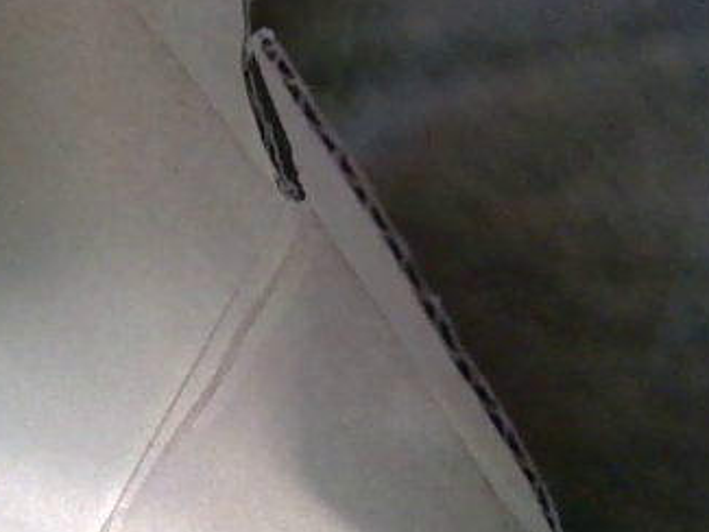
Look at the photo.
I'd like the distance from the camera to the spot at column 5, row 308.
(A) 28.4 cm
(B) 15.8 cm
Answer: B
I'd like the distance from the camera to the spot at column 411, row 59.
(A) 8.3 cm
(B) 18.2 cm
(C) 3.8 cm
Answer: A
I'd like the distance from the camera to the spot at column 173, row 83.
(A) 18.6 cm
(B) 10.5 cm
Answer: B
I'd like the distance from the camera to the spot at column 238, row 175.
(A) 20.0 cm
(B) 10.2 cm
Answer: B
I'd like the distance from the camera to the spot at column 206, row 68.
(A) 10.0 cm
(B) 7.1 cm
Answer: A
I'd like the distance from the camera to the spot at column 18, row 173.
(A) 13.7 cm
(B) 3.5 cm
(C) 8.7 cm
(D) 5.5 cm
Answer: A
